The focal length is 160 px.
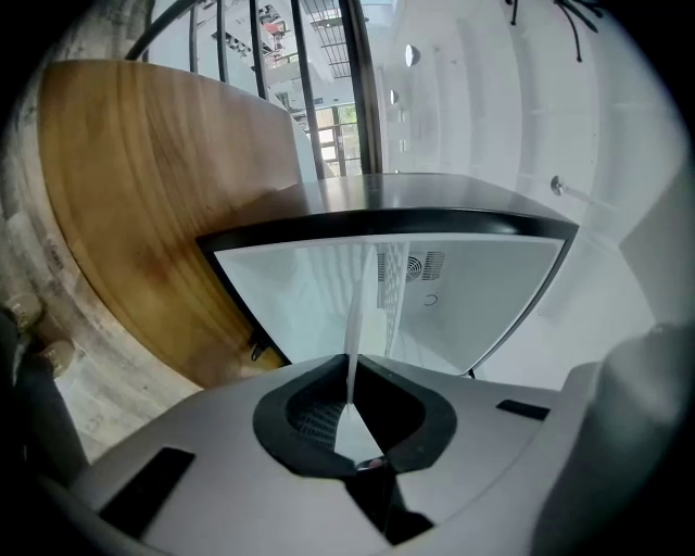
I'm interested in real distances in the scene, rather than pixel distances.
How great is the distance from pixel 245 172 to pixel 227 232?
17.5cm

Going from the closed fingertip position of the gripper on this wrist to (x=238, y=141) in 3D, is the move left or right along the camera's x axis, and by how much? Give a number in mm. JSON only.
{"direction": "left", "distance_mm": 187}

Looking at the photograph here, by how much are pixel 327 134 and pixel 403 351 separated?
72.7 cm

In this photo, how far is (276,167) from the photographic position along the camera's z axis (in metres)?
0.312

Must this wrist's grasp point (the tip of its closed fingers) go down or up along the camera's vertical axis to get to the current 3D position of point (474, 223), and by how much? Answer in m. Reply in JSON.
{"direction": "up", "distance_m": 0.098}

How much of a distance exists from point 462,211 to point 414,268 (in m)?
0.338

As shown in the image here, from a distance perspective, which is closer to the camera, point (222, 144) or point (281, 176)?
point (222, 144)

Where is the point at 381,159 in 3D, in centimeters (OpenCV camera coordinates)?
(11.0, -38.7, 46.2)

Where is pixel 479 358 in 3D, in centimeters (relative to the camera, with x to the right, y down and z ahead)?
(29.5, 18.3, 28.8)

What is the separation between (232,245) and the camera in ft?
0.468

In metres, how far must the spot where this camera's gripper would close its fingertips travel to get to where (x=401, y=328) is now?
0.438

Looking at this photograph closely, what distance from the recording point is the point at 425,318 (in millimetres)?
507

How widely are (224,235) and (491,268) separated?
0.403 m

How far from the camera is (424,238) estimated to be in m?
0.126

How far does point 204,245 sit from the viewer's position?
0.145 m

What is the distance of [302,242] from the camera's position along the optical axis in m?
0.135

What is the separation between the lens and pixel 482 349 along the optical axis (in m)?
0.277

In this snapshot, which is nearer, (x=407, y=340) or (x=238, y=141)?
(x=238, y=141)

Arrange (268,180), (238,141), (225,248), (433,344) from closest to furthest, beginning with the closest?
(225,248) → (238,141) → (268,180) → (433,344)

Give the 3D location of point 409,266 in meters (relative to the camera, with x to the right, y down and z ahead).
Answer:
(0.169, -0.030, 0.431)

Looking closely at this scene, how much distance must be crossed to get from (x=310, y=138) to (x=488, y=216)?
59.3cm

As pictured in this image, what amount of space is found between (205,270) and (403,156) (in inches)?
25.77

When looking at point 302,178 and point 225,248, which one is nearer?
point 225,248

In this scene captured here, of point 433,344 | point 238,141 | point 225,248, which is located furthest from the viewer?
point 433,344

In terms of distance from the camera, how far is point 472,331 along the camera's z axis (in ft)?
1.024

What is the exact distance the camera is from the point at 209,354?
0.550ft

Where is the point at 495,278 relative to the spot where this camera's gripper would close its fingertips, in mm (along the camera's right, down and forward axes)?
(259, -52, 128)
